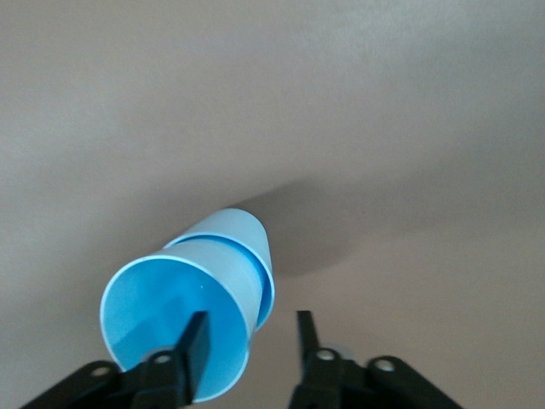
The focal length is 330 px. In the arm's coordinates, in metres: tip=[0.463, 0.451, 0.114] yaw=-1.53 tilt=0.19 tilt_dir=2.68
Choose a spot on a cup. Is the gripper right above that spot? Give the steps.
Cup: at (215, 270)
Going straight down, the gripper lands at: (253, 324)
Gap right in the picture ≈ -0.014 m
Gap up in the picture ≈ 0.036 m
Picture right, in the arm's axes = (cos(yaw), sin(yaw)) = (cos(-1.53), sin(-1.53)) = (0.041, -0.999)
Picture up, in the arm's axes = (-sin(yaw), cos(yaw)) = (0.999, 0.041)
Move = gap right × picture right + gap up × picture up = -0.014 × (0.041, -0.999) + 0.036 × (0.999, 0.041) = (0.035, 0.015) m
Goal = tip + move = (0.463, 0.451) + (0.035, 0.015) = (0.498, 0.466) m
Distance to move = √(0.035² + 0.015²) = 0.038 m
Lined up (within 0.02 m)? 0.038 ≥ 0.02, so no
